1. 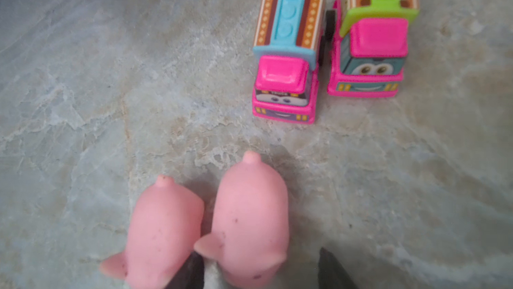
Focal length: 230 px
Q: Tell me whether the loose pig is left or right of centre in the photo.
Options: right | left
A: left
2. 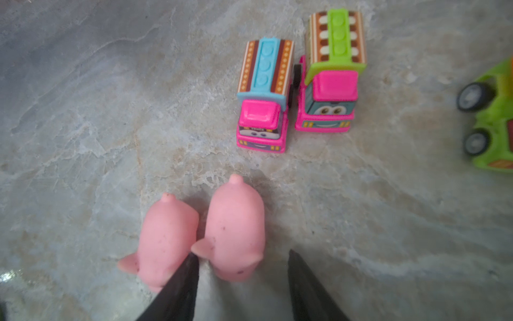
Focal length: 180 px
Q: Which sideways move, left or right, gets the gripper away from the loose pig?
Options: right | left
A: right
